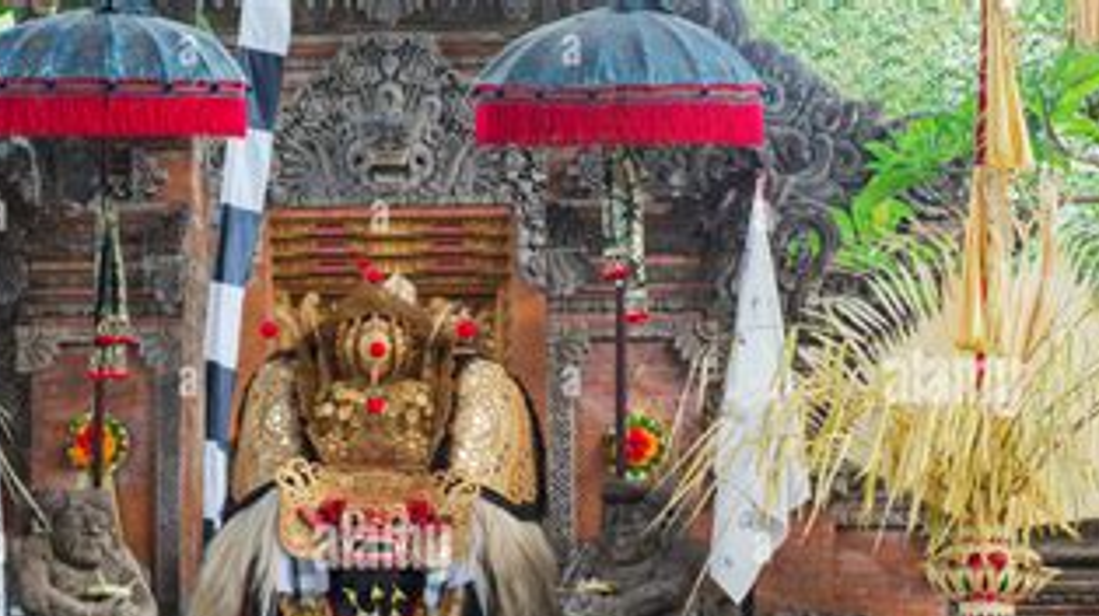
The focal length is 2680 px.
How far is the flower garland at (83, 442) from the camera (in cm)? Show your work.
Edge pixels: (65, 442), (130, 442)
Real size ~ 26.8 cm
Size in the image = 130 - 65 = 65 px
Depth = focal length * real size / size in the image = 2680 * 26.8 / 65 = 1105.0 cm
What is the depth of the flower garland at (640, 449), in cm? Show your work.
Edge pixels: (636, 411), (636, 479)
Real size ~ 27.0 cm
Size in the image = 479 - 411 = 68 px
Depth = focal length * real size / size in the image = 2680 * 27.0 / 68 = 1064.1 cm
